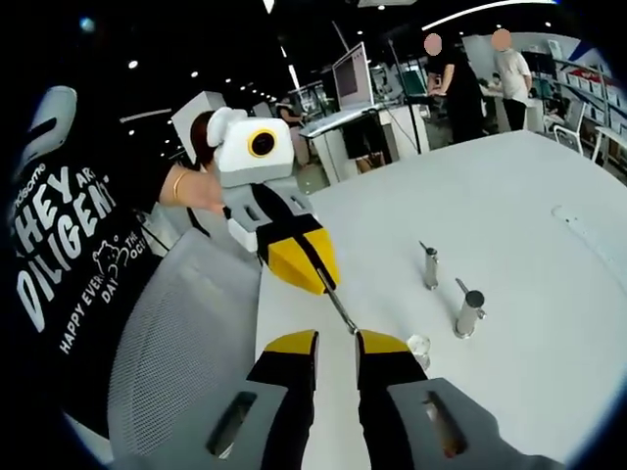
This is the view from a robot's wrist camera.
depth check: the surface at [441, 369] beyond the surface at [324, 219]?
Nope
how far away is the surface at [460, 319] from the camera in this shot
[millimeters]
158 millimetres
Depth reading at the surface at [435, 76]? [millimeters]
1302 millimetres
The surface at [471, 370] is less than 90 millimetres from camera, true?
Nope
